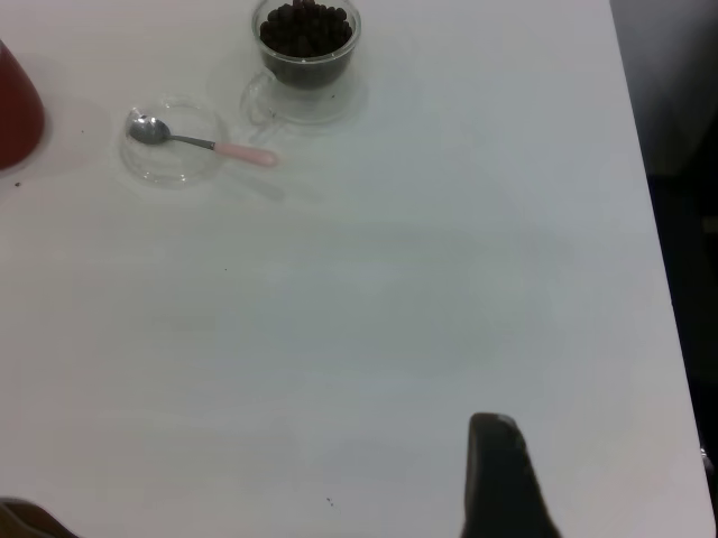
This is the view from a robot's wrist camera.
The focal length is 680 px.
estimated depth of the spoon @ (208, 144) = 575 mm.
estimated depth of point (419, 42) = 642 mm.
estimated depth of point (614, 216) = 554 mm.
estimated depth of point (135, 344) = 487 mm.
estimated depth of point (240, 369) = 480 mm.
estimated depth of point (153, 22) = 641 mm.
